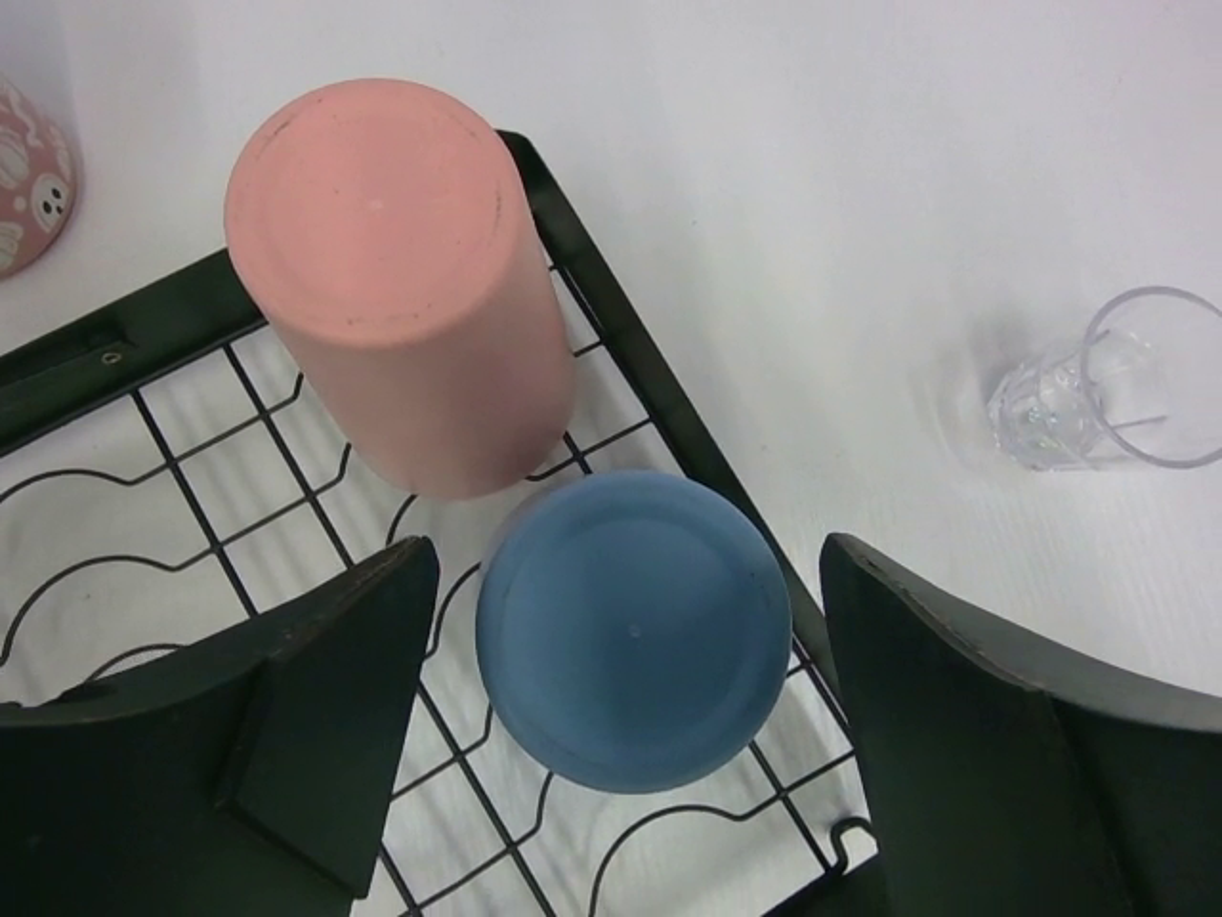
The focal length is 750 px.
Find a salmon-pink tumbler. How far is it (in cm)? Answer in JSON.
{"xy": [379, 228], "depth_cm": 14.8}
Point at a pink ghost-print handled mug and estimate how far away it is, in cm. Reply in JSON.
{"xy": [35, 161], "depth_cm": 27.3}
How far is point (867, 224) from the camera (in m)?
0.328
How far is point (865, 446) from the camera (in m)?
0.312
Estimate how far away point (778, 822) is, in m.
0.266
